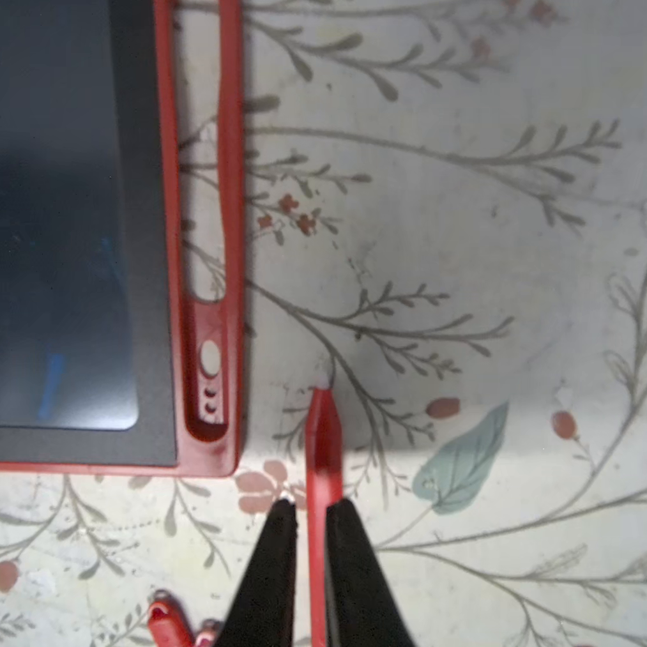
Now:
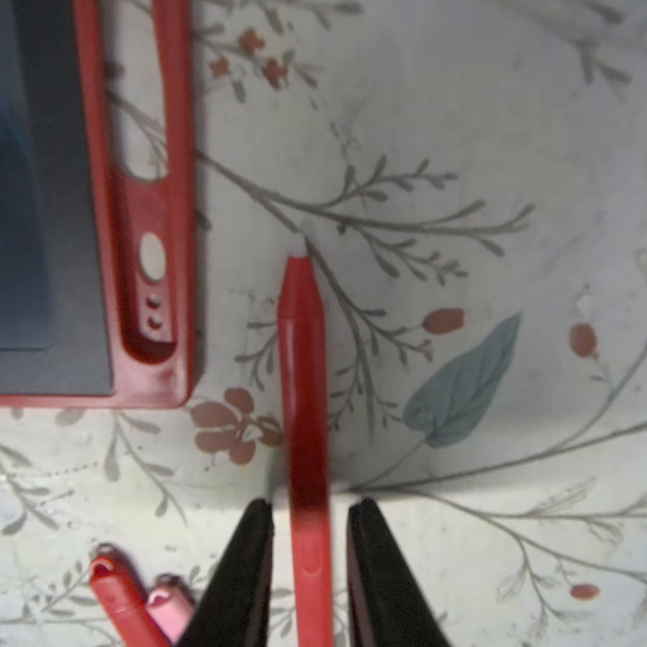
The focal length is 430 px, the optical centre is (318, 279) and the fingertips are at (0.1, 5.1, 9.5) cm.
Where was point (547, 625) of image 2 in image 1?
out of view
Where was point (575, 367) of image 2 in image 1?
[559, 447]
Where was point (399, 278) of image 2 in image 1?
[405, 373]
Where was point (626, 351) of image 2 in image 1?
[603, 434]
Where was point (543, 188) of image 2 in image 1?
[520, 303]
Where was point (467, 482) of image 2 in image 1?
[470, 546]
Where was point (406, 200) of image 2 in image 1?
[408, 314]
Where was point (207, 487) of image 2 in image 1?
[247, 543]
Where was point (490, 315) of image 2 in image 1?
[482, 403]
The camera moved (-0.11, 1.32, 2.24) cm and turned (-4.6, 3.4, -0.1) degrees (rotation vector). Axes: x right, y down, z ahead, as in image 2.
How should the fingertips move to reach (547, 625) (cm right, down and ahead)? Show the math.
Same point in image 1: out of view, so can't triangulate
Depth by eye ~ 11.8 cm
Right of the camera ~ 6.3 cm
Down from the camera ~ 8.9 cm
From the fingertips = (right, down, depth) - fingertips = (6.3, 8.9, 11.8) - (0.1, 5.1, 9.5) = (6.2, 3.8, 2.3) cm
Is that point where the fingertips would close? no
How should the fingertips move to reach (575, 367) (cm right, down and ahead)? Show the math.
Same point in image 1: (559, 447)
Lens distortion: small
With the camera's turn undone = (559, 447) rotated by (4.6, -3.4, 0.1) degrees = (520, 404)
Shift in x = 520 - 575 = -55 px
Pixels from centre = 520 - 318 = 202 px
Depth = (focal length * move right - pixels from centre * move ahead) / shift = (430 * (-0.11) - 202 * 2.24) / (-55) = (-47.3 - 452.48) / (-55) = -499.78 / (-55) = 9.1 cm
Right of the camera ~ 5.5 cm
Down from the camera ~ 1.7 cm
From the fingertips = (right, down, depth) - fingertips = (5.5, 1.7, 9.1) - (0.1, 5.1, 9.5) = (5.4, -3.4, -0.4) cm
Is that point where the fingertips would close? no
